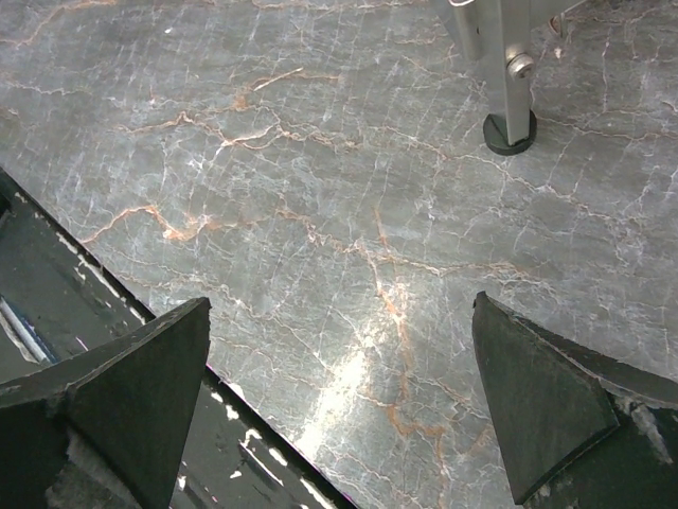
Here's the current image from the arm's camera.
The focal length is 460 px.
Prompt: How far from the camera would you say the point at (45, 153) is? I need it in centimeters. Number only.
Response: 35.8

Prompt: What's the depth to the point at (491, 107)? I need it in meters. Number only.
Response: 0.197

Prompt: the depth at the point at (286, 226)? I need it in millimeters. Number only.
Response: 249

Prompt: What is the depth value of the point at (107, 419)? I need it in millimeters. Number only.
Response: 84

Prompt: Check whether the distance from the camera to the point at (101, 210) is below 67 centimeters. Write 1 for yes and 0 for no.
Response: 1

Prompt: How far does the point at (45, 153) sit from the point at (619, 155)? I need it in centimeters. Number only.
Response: 38.8

